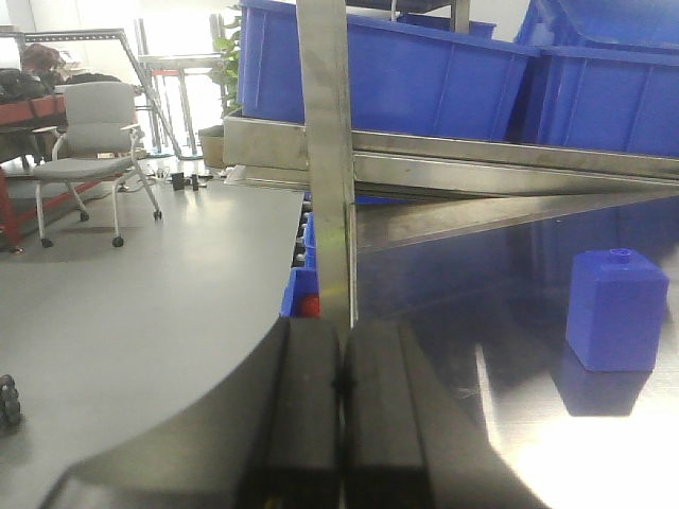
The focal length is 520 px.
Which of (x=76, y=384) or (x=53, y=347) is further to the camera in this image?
(x=53, y=347)

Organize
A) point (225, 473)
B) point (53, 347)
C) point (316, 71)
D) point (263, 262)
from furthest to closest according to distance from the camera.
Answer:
point (263, 262) → point (53, 347) → point (316, 71) → point (225, 473)

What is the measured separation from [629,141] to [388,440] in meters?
0.881

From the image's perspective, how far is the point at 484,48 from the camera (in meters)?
0.811

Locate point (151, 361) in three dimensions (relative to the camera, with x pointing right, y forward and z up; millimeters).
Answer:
(-558, 1689, -419)

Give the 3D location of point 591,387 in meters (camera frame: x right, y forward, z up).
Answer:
(0.169, 0.336, -0.100)

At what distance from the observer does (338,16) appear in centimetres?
66.0

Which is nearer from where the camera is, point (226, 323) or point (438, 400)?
point (438, 400)

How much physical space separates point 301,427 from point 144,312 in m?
2.076

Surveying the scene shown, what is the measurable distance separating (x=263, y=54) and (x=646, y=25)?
31.35 inches

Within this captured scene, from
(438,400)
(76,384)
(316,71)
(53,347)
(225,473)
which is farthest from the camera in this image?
(53,347)

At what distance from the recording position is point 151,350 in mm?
1754

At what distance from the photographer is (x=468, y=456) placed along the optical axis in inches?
2.70

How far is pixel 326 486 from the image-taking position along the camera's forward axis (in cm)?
7.1

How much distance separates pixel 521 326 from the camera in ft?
1.355

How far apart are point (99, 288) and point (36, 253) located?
0.736 m

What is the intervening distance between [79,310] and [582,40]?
6.441 ft

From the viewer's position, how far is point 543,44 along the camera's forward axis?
86.9cm

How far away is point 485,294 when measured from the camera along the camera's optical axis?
1.537ft

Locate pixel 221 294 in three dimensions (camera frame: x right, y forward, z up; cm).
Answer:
(-42.1, 211.9, -25.8)

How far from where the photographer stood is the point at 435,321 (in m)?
0.426

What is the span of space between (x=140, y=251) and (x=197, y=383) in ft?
4.169

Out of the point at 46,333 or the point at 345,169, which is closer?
the point at 345,169
